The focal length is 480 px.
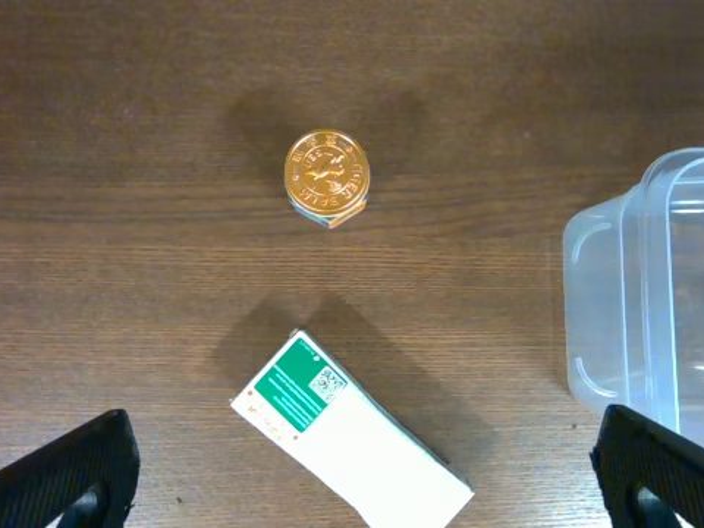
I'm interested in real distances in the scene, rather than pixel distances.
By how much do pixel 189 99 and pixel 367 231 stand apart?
0.412 feet

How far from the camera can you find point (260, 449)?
26.3 cm

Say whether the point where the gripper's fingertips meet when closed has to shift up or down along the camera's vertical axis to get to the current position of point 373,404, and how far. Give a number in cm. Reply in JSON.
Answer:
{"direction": "down", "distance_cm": 3.5}

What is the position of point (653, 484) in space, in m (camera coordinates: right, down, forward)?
(0.049, 0.036, 0.075)

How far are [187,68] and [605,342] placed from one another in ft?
0.939

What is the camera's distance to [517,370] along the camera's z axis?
265 mm

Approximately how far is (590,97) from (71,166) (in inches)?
11.84

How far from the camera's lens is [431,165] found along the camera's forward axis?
27.1 centimetres

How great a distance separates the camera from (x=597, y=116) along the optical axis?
273 millimetres

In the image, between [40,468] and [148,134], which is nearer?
[40,468]

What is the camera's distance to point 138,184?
0.271m

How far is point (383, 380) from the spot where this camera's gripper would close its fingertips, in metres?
0.173

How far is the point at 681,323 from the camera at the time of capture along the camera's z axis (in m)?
0.267

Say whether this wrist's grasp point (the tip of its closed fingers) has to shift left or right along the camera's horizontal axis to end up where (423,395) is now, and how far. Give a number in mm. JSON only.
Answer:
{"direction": "right", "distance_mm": 37}

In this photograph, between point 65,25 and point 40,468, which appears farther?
point 65,25

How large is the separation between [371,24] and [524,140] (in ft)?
0.365

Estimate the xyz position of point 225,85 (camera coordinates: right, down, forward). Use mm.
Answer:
(-72, -102, 274)

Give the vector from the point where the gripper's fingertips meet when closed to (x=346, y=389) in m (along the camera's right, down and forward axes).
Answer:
(-0.005, 0.027, 0.139)

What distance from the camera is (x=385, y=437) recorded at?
23.2 centimetres

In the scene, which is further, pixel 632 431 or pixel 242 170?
pixel 242 170

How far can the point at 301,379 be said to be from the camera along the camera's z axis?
235 mm

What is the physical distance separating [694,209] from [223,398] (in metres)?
0.292

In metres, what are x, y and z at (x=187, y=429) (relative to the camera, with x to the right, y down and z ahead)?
(-0.090, 0.091, 0.264)

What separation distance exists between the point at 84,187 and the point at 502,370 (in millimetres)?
256

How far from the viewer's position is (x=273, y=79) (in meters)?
0.274
